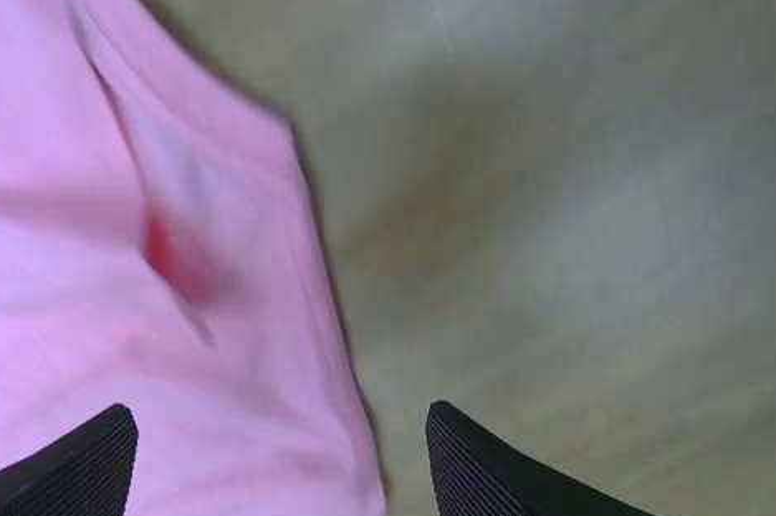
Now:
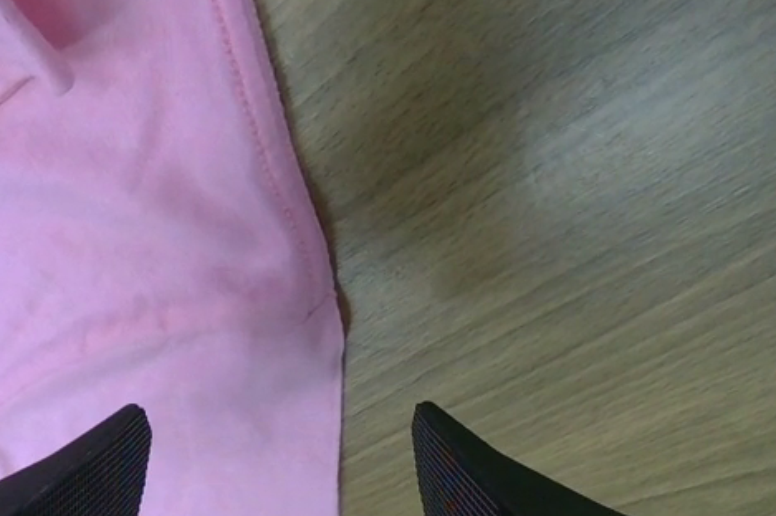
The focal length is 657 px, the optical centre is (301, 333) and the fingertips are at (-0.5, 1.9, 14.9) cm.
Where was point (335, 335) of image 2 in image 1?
[378, 502]
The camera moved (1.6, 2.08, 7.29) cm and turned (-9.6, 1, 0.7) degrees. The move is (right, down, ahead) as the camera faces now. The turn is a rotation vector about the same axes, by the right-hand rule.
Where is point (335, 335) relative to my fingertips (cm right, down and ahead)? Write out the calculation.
In image 1: (378, 502)
Lens distortion: small
Corrected for the turn = (378, 502) rotated by (9.6, -1, -0.7) degrees = (366, 387)
Parallax in y = 387 - 335 = 52 px
Pixels from centre = 387 - 333 = 54 px
Depth = (focal length * move down - pixels from centre * move ahead) / parallax = (657 * 2.08 - 54 * 7.29) / 52 = (1366.56 - 393.66) / 52 = 972.9 / 52 = 18.7 cm
Right of the camera = (x - centre x) * depth / focal length = (335 - 301) * 18.7 / 657 = 1.0 cm
Down from the camera = (y - centre y) * depth / focal length = (335 - 333) * 18.7 / 657 = 0.1 cm
Offset = (right, down, depth) - fingertips = (1.0, 0.1, 18.7) - (-0.5, 1.9, 14.9) = (1.5, -1.8, 3.8) cm
Between the fingers? no
